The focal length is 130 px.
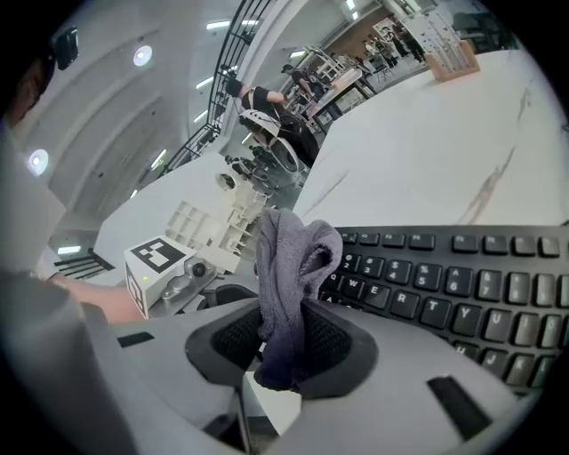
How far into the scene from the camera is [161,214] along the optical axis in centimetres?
242.1

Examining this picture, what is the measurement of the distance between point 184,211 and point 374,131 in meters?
3.612

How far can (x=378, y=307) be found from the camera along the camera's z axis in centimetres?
7.2

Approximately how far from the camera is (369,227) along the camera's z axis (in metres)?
0.107

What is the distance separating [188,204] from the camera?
278.2 cm

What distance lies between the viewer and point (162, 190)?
2492 millimetres

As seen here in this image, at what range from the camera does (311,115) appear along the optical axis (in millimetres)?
1045

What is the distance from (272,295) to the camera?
3.36 inches

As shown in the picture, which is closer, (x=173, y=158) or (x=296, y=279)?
(x=296, y=279)

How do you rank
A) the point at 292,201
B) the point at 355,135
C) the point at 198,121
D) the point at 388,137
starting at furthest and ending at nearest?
the point at 198,121, the point at 292,201, the point at 355,135, the point at 388,137

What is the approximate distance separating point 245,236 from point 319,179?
3.329 metres

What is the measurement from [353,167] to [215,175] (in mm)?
3945

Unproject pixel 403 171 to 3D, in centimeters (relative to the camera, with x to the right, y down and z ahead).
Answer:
(13.4, -6.9, 11.6)

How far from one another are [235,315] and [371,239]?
4.45 inches

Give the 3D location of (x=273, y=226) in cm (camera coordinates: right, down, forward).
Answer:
(-0.9, -0.5, 10.6)

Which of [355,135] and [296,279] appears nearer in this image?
[296,279]

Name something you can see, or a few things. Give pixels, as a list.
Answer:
- keyboard (444, 275)

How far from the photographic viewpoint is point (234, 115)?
133.24 inches
